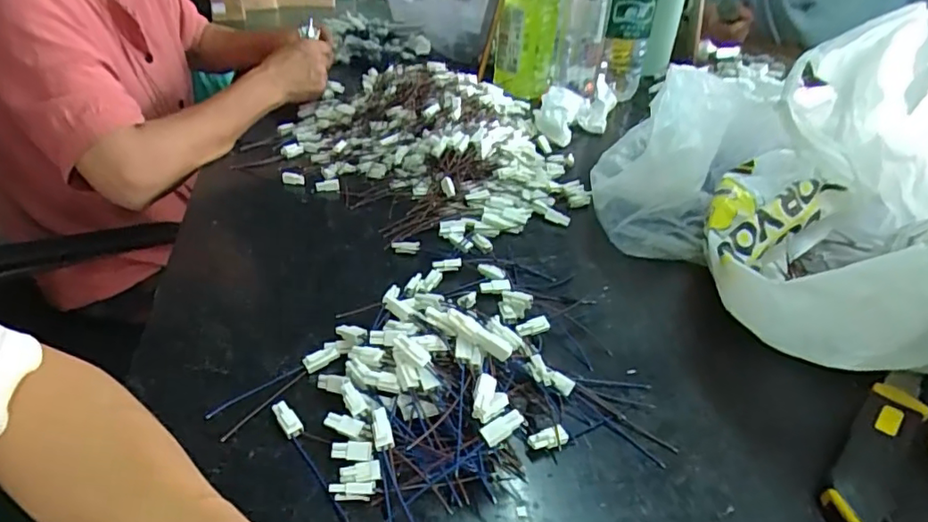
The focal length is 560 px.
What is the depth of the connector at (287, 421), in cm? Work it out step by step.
Edges: (276, 402), (298, 436)
Real span: about 2.5 cm
Span in pixels = sqrt((298 - 276)^2 + (436 - 402)^2) = 40 px
Depth = focal length * real span / span in pixels = 560 * 2.5 / 40 = 35.0 cm
